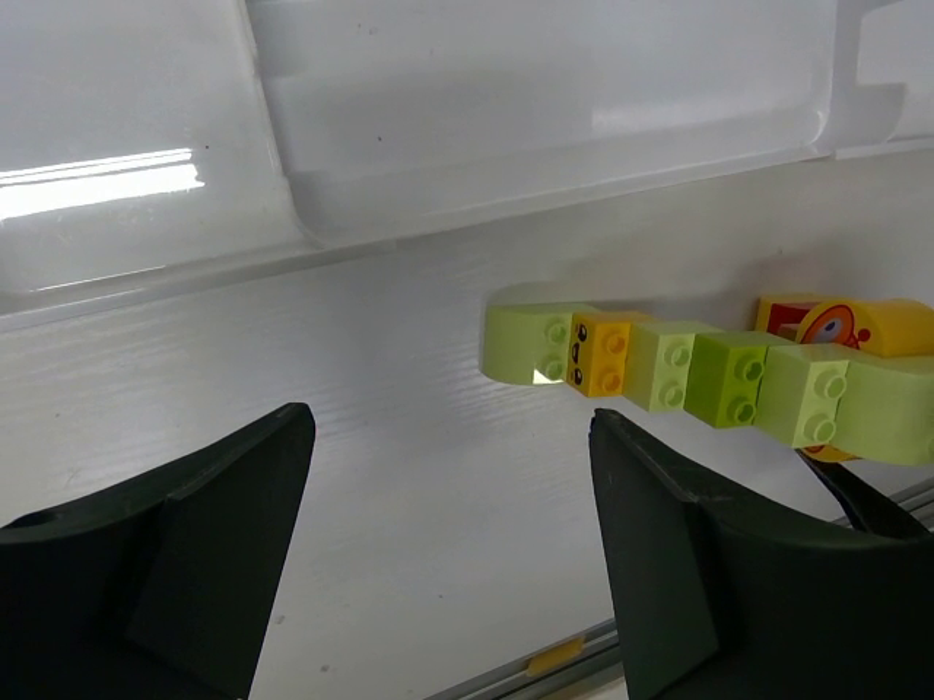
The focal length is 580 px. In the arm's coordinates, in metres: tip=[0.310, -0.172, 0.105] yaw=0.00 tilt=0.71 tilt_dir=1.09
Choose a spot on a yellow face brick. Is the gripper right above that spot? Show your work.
Yellow face brick: pixel (599, 349)
Where the gripper would land: (369, 339)
Offset right in the image ~ 0.084 m
Offset up in the image ~ -0.002 m
Image right, in the arm's axes = (cos(yaw), sin(yaw)) = (cos(0.00), sin(0.00)) = (1.000, 0.000)
Image up, in the arm's axes = (-sin(yaw), cos(yaw)) = (0.000, 1.000)
Move = offset right * image right + offset up * image up = 0.084 * (1.000, 0.000) + (-0.002) * (0.000, 1.000) = (0.084, -0.002) m
Goal = tip + move = (0.310, -0.172) + (0.084, -0.002) = (0.394, -0.174) m
Length of the move = sqrt(0.084**2 + (-0.002)**2) = 0.084 m
Lined up (within 0.02 m)? 0.084 >= 0.02, so no
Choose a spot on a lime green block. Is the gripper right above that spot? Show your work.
Lime green block: pixel (660, 343)
Where the gripper would land: (369, 339)
Offset right in the image ~ 0.098 m
Offset up in the image ~ 0.004 m
Image right, in the arm's axes = (cos(yaw), sin(yaw)) = (cos(0.00), sin(0.00)) = (1.000, 0.000)
Image up, in the arm's axes = (-sin(yaw), cos(yaw)) = (0.000, 1.000)
Move = offset right * image right + offset up * image up = 0.098 * (1.000, 0.000) + 0.004 * (0.000, 1.000) = (0.098, 0.004) m
Goal = tip + move = (0.310, -0.172) + (0.098, 0.004) = (0.408, -0.168) m
Length of the move = sqrt(0.098**2 + 0.004**2) = 0.098 m
Lined up (within 0.02 m)? 0.098 >= 0.02, so no
